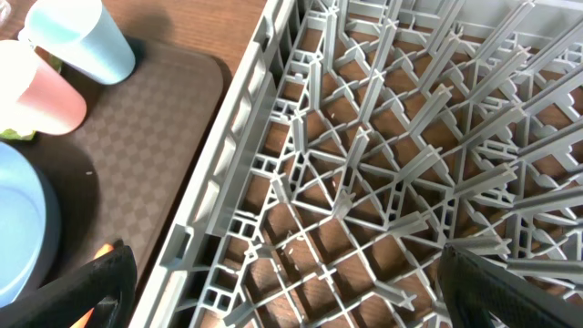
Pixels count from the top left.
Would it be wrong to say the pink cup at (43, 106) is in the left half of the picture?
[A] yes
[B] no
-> B
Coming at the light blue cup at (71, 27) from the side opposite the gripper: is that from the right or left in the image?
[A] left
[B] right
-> A
